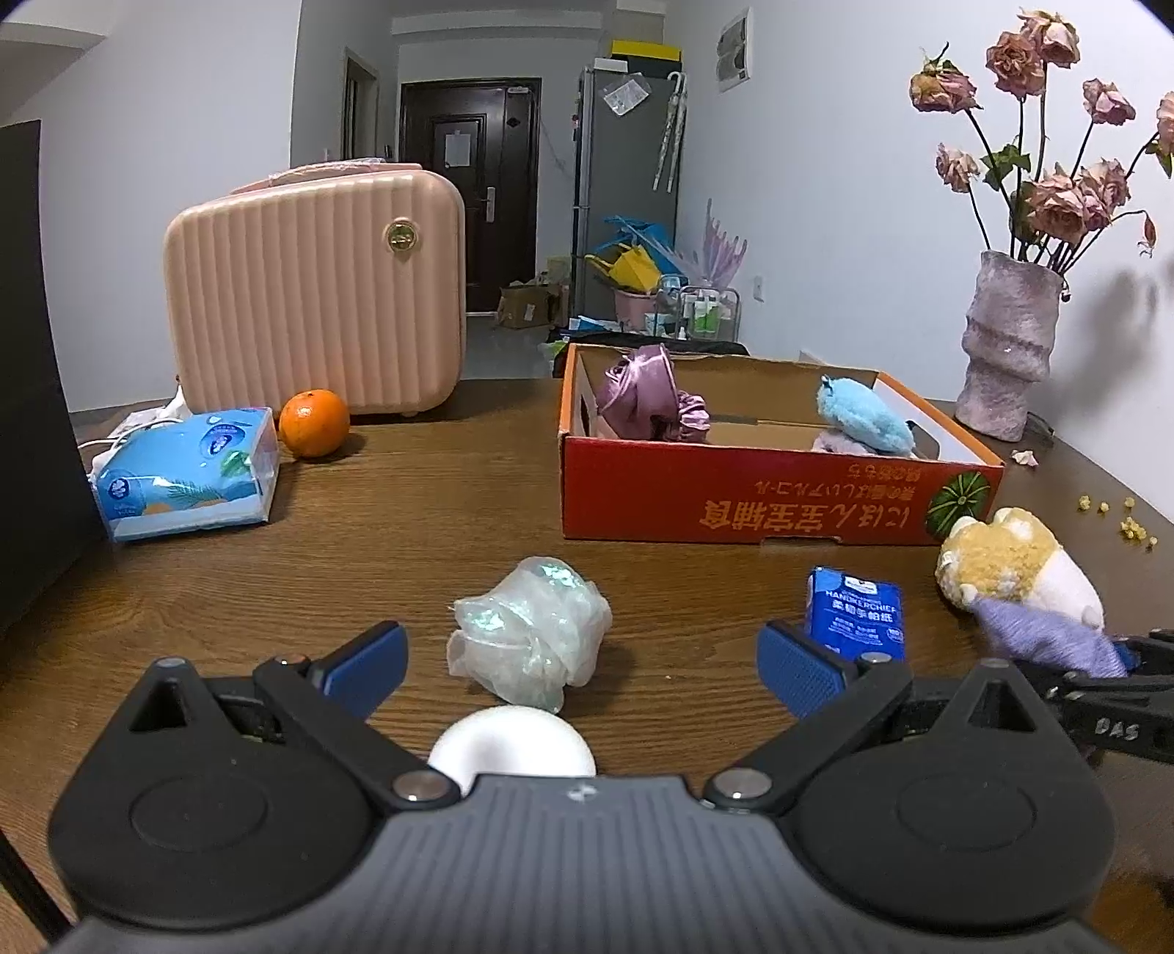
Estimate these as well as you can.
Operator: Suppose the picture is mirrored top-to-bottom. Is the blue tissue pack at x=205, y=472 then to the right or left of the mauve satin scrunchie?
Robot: left
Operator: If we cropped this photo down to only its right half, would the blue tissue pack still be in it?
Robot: no
